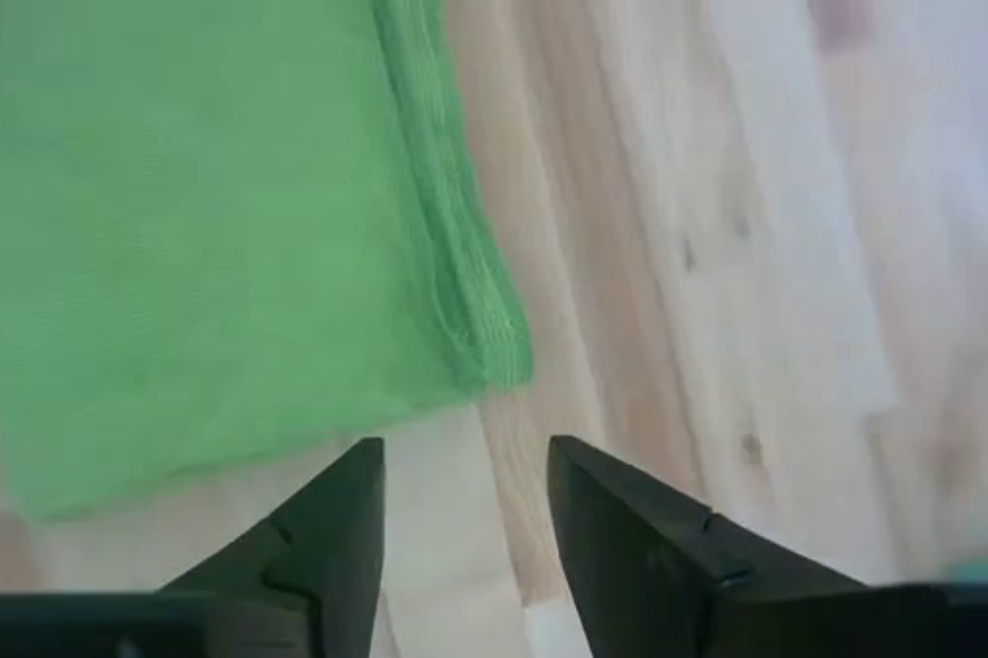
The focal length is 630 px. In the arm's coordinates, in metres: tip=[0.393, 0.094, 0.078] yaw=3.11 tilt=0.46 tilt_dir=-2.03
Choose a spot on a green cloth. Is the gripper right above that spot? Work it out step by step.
Green cloth: at (238, 299)
Where the gripper would land: (380, 425)
Offset right in the picture ≈ -0.045 m
Offset up in the picture ≈ 0.040 m
Picture right, in the arm's axes = (cos(yaw), sin(yaw)) = (cos(3.11), sin(3.11)) = (-1.000, 0.032)
Picture up, in the arm's axes = (-sin(yaw), cos(yaw)) = (-0.032, -1.000)
Move = offset right * picture right + offset up * picture up = -0.045 * (-1.000, 0.032) + 0.040 * (-0.032, -1.000) = (0.044, -0.041) m
New position = tip + move = (0.393, 0.094) + (0.044, -0.041) = (0.437, 0.053) m
Distance to move = sqrt(0.044^2 + (-0.041)^2) = 0.060 m
Lined up (within 0.02 m)? 0.060 >= 0.02, so no
